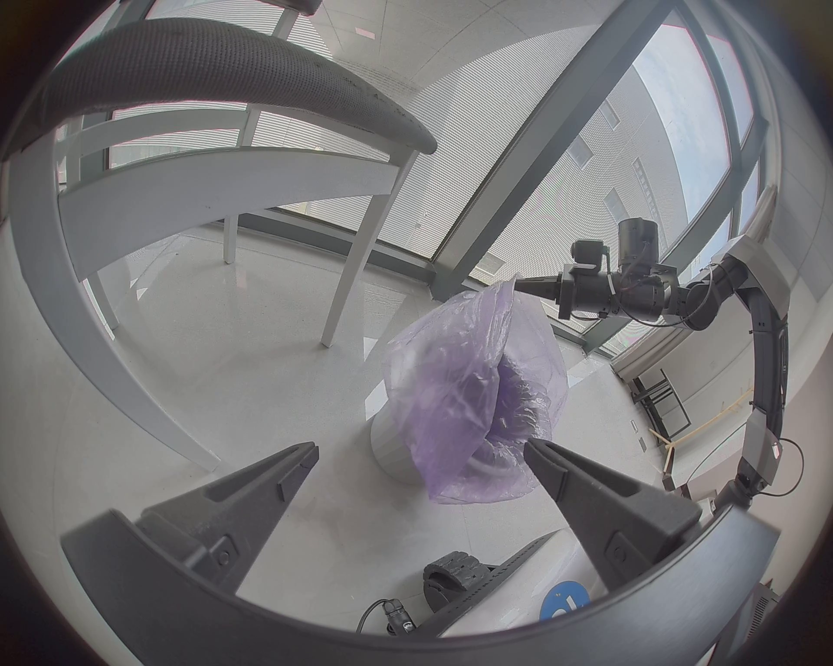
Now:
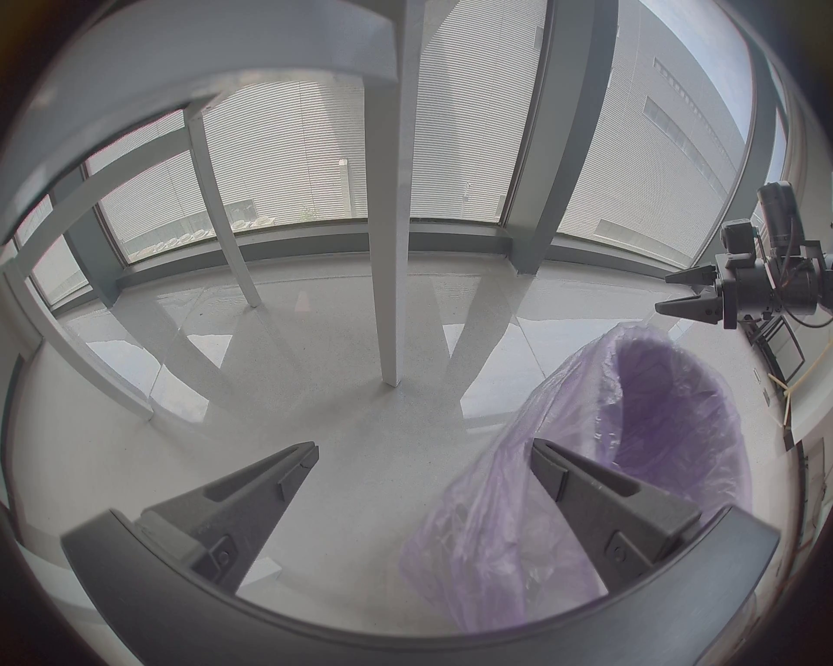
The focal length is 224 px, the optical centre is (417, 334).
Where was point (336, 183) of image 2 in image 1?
hidden
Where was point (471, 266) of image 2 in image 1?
[399, 285]
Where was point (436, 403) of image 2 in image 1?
[352, 365]
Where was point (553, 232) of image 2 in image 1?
[466, 275]
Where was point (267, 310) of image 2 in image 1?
[238, 269]
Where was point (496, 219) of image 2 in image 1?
[430, 254]
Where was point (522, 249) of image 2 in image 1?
[440, 283]
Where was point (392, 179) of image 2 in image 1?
[371, 229]
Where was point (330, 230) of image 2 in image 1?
[303, 224]
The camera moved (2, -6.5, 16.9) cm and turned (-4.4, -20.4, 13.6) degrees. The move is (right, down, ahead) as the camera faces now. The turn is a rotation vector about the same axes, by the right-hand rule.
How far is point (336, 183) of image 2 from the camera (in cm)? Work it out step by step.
Same point in image 1: hidden, so can't triangulate
Depth ≈ 47.0 cm
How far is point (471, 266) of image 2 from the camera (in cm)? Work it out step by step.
Same point in image 1: (399, 285)
Lens distortion: small
With the camera's turn undone = (399, 285) rotated by (4.4, 20.4, -13.6) degrees = (466, 261)
Disparity in x = 466 - 471 = -5 px, too small to triangulate
Depth ≈ 56.5 cm
